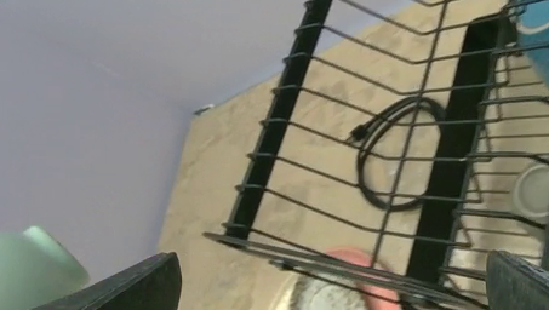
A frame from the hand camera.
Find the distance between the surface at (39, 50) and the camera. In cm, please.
Close to 93.3 centimeters.
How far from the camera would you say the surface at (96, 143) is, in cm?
Around 96.0 centimeters.
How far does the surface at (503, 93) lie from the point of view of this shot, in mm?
491 millimeters from the camera.
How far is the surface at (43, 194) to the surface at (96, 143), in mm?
Just about 124 millimeters.
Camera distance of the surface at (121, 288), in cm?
11.1 centimeters from the camera.
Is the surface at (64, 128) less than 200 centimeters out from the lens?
yes
